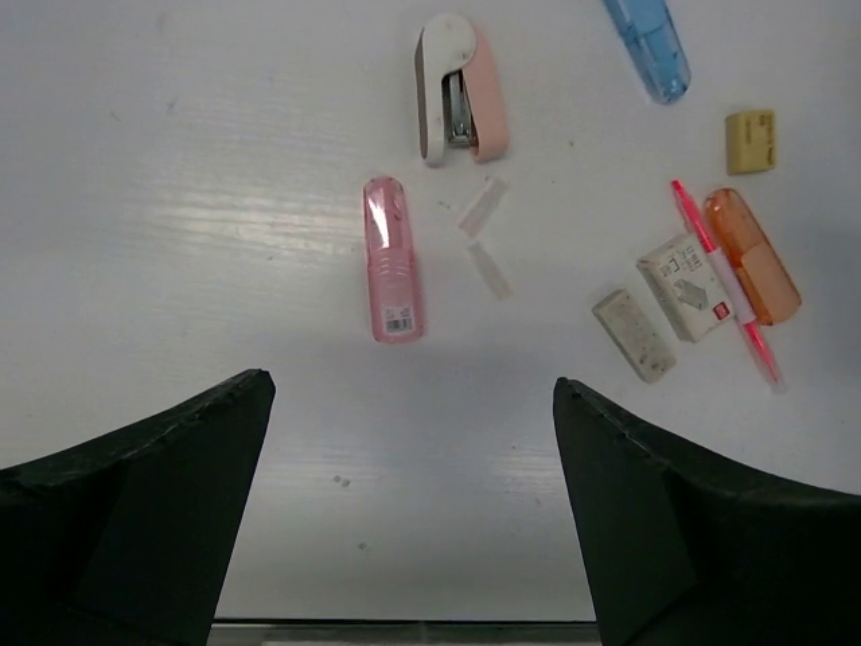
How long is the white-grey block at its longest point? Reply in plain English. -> It's about 2.2 inches long.
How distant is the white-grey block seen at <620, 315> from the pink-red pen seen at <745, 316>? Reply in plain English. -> They're about 3.1 inches apart.
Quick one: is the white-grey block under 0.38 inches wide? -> no
